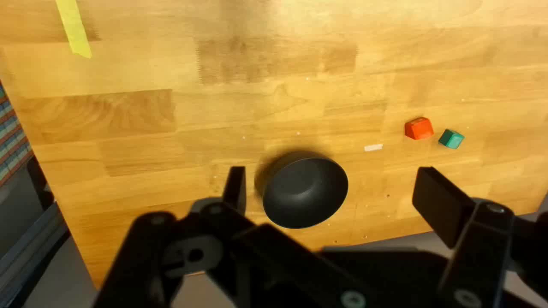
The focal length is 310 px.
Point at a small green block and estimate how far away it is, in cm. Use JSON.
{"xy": [451, 139], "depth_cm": 66.3}
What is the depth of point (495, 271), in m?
0.077
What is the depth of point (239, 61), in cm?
50.3
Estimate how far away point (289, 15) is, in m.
0.486
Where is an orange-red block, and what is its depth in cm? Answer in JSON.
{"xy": [419, 128], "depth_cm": 62.7}
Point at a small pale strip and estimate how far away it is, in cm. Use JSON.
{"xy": [373, 147], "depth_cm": 64.1}
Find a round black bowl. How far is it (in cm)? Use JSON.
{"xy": [306, 192], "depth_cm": 66.1}
